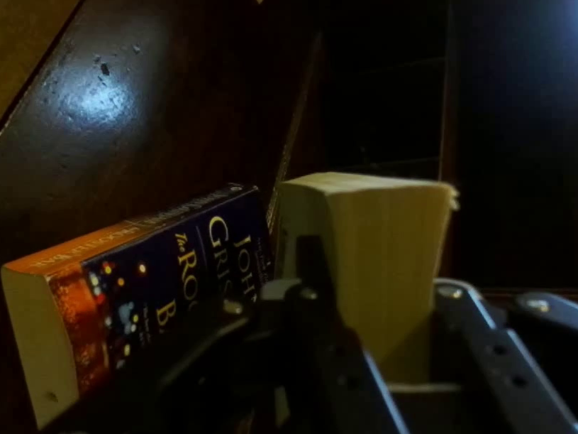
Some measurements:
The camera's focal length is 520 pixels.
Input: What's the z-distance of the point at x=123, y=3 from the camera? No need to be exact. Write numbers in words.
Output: twenty-nine centimetres
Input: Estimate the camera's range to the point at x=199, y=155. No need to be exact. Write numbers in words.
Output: thirty-five centimetres
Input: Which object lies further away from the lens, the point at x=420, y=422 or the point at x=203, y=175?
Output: the point at x=203, y=175
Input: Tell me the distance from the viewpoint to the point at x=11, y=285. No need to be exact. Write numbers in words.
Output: twenty-one centimetres
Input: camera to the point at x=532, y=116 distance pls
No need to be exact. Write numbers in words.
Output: forty-nine centimetres
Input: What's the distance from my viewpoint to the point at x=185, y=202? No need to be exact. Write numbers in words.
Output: thirty-two centimetres
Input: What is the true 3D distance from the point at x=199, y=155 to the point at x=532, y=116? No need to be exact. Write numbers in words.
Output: thirty-two centimetres
